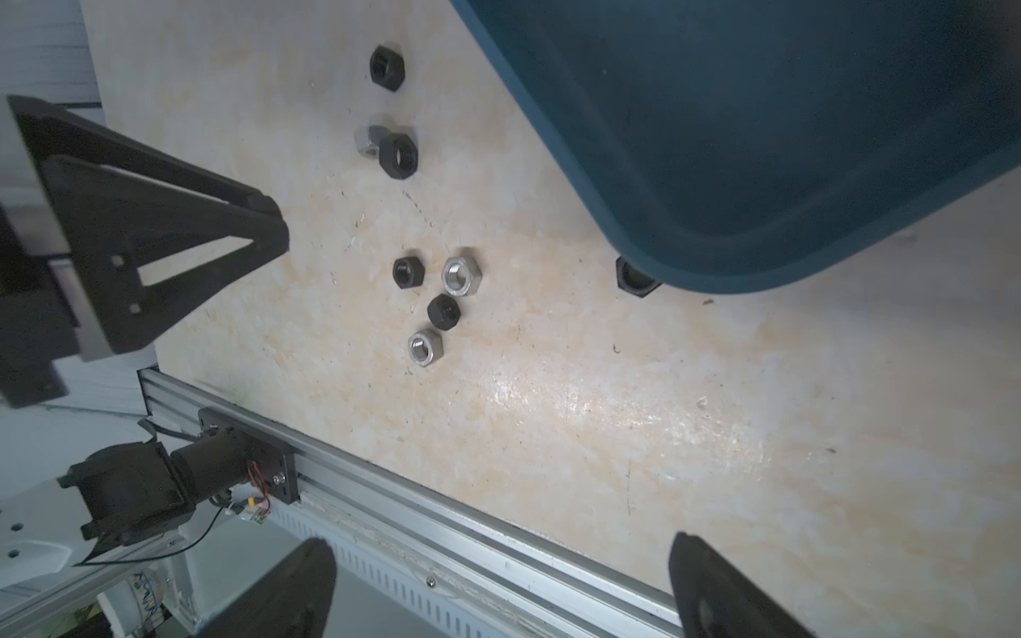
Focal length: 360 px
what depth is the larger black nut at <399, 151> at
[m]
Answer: about 0.235 metres
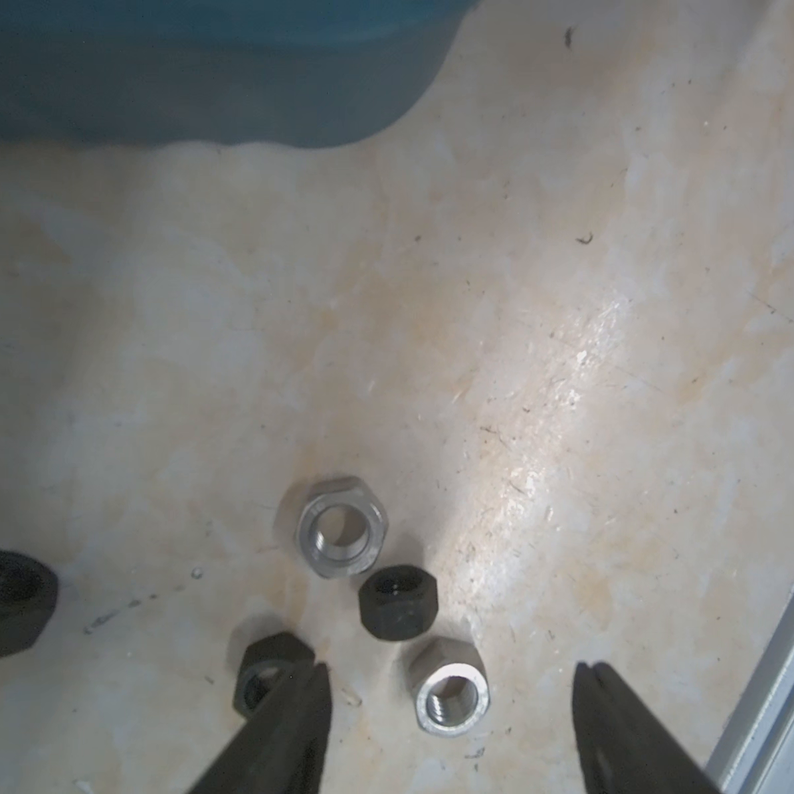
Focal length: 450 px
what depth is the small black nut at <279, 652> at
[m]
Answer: about 0.125 metres
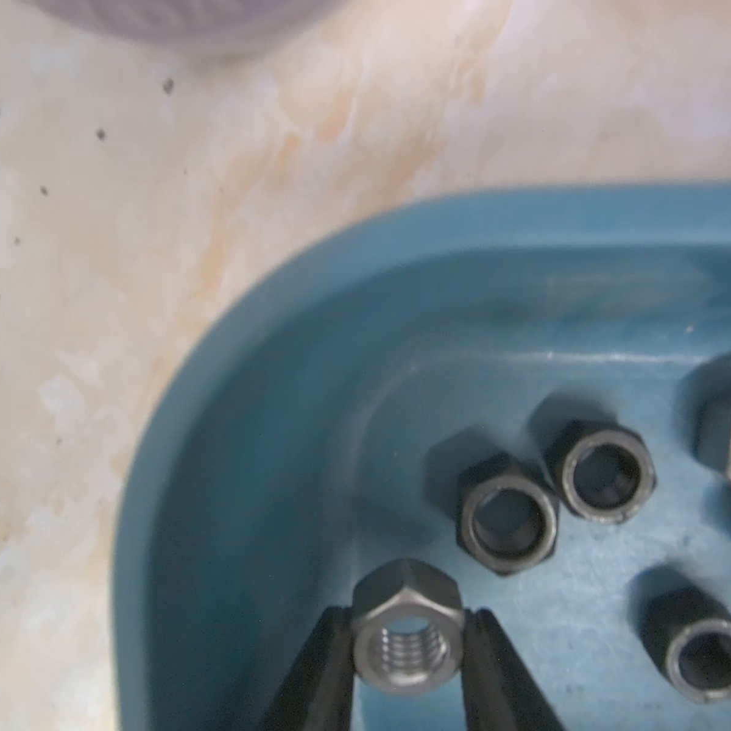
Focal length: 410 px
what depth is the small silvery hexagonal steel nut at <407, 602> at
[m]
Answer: about 0.083 metres
